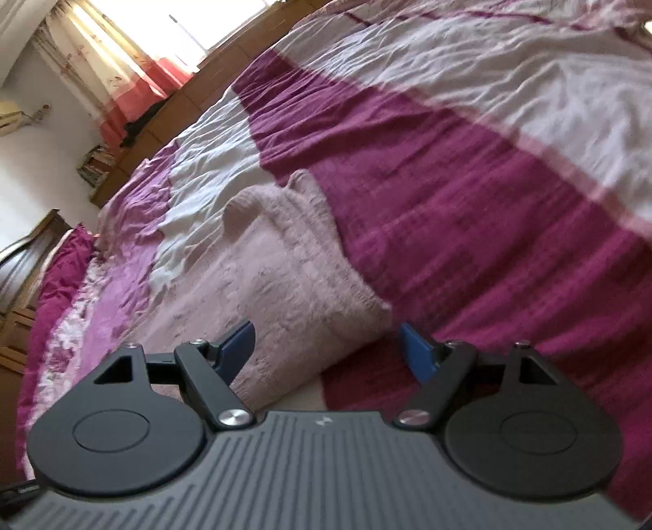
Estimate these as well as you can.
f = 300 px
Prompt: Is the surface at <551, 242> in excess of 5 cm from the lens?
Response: Yep

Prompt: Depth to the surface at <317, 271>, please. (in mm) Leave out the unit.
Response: 198

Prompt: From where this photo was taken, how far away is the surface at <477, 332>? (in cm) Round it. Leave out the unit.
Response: 12

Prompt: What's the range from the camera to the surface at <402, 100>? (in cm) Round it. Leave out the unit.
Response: 27

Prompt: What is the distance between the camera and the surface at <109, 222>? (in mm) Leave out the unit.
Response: 1040

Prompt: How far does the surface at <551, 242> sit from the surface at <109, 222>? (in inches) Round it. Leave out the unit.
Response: 54

